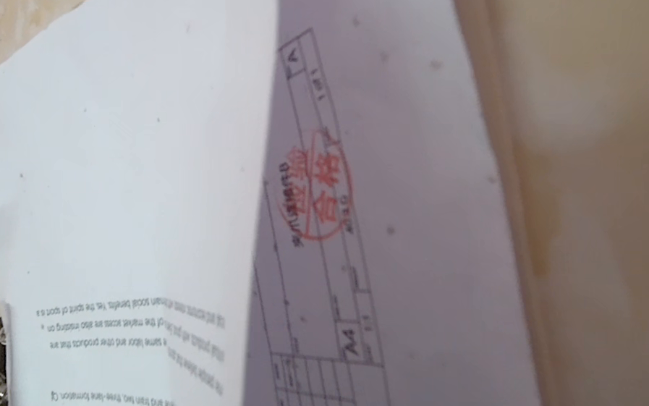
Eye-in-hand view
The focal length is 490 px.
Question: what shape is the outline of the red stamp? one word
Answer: Round

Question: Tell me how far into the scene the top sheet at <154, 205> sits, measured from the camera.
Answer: 5.7 inches

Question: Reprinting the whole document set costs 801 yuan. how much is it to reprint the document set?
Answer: Reprinting the set costs 801 yuan.

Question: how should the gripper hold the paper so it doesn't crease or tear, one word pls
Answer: Gently

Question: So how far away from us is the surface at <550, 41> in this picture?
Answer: 3.6 inches

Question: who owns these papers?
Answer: I can't tell who owns them from the photo.

